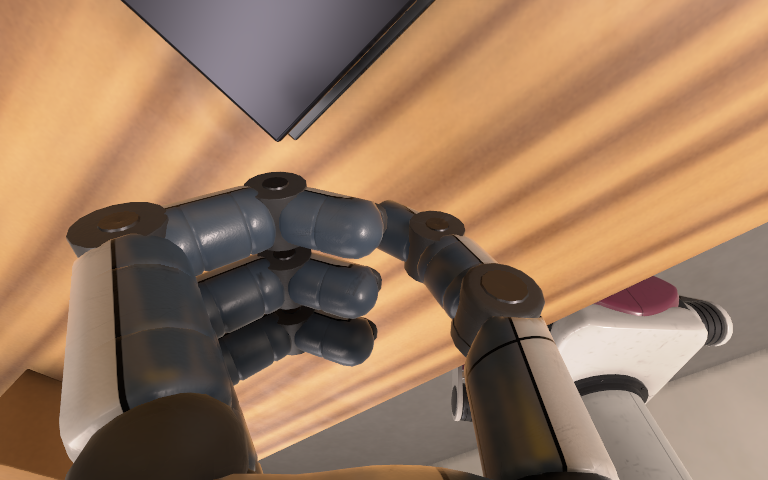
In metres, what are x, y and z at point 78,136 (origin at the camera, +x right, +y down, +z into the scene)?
(-0.190, -0.064, 0.211)

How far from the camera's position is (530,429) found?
0.202 feet

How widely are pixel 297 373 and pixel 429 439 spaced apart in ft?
6.509

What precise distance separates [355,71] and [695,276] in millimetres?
1589

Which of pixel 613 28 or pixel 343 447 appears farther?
pixel 343 447

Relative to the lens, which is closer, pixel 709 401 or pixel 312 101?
pixel 312 101

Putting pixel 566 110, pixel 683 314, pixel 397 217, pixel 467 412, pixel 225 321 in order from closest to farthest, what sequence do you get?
pixel 225 321
pixel 397 217
pixel 566 110
pixel 683 314
pixel 467 412

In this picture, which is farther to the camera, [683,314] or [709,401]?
[709,401]

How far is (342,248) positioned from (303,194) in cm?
1.7

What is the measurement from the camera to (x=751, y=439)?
1.365m

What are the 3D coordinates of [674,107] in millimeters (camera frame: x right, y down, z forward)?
(172, -78, 201)

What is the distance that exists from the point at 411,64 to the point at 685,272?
1.522 m

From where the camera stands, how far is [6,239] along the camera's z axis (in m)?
0.258

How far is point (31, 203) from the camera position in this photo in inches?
9.41

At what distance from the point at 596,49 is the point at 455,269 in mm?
167

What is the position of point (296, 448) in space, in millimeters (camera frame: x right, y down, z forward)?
(-538, 1281, 2082)

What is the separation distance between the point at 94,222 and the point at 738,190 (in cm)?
34.6

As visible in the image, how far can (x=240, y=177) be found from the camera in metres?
0.227

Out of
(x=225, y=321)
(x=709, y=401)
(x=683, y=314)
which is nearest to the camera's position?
(x=225, y=321)

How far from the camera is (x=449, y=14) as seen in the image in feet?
0.570

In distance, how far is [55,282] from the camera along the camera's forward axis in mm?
284

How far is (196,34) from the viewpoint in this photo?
123 millimetres

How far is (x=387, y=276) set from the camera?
28.0cm
